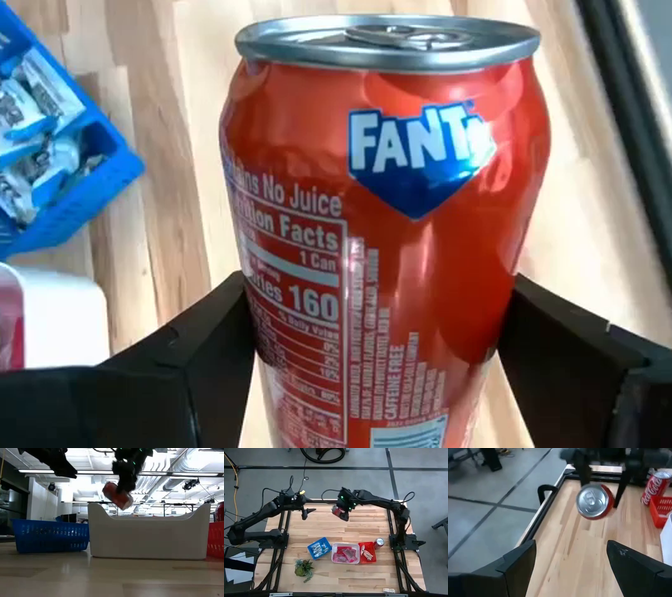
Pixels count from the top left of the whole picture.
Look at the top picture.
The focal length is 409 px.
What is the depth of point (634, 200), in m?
0.297
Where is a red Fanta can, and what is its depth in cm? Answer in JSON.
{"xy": [384, 222], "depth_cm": 6.4}
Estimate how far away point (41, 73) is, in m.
0.287
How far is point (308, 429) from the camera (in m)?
0.092
